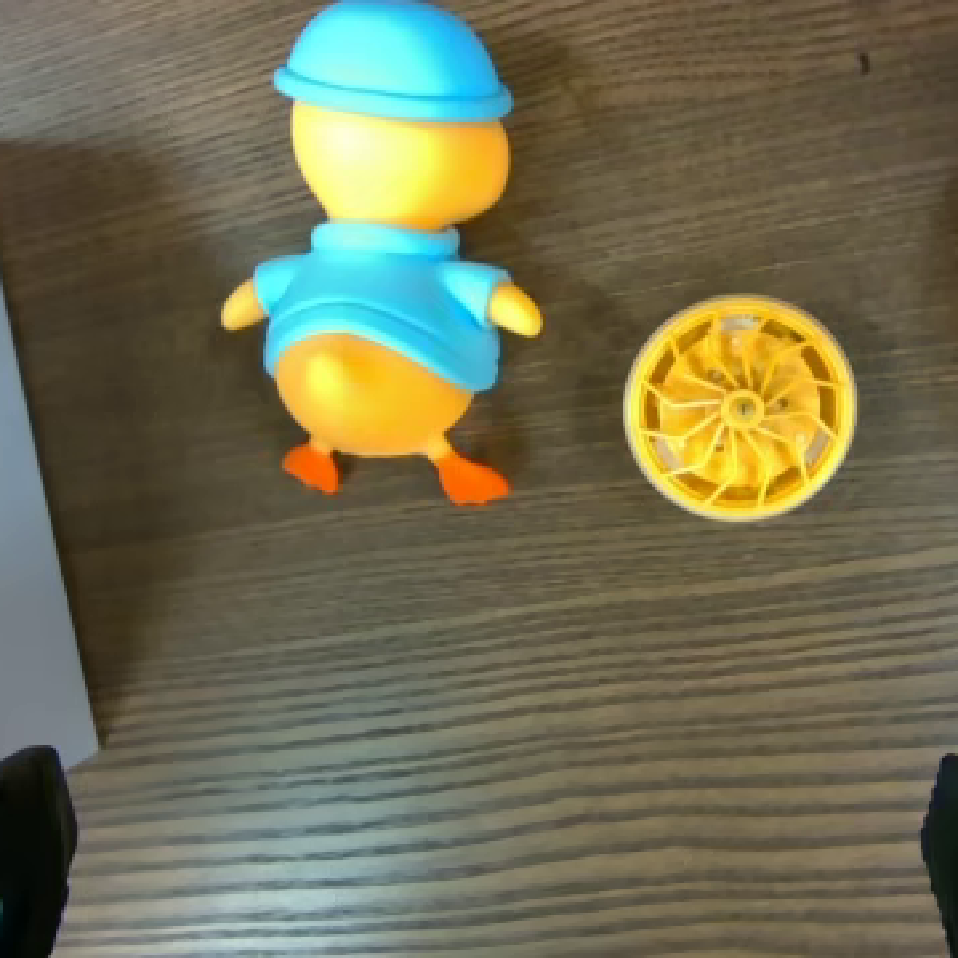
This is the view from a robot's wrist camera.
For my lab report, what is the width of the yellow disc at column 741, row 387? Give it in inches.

approximately 2 in

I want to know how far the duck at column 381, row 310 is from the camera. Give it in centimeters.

approximately 19 cm

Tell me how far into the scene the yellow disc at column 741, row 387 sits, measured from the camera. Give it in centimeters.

approximately 19 cm

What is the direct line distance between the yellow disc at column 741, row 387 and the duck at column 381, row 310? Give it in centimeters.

approximately 8 cm

